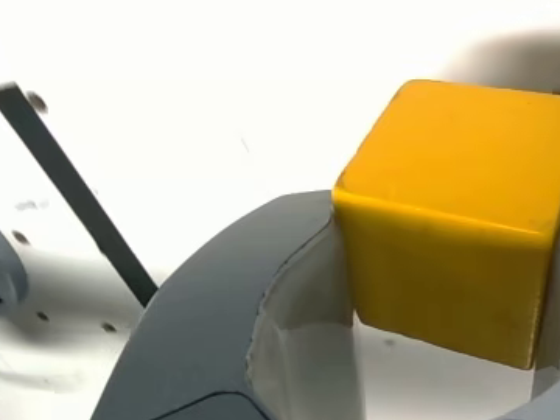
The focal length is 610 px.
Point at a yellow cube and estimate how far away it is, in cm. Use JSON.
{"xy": [455, 195], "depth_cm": 10.2}
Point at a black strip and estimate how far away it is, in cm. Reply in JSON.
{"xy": [8, 98], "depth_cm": 25.5}
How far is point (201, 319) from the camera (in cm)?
8.8
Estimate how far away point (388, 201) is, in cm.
10.3
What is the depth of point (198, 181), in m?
0.250
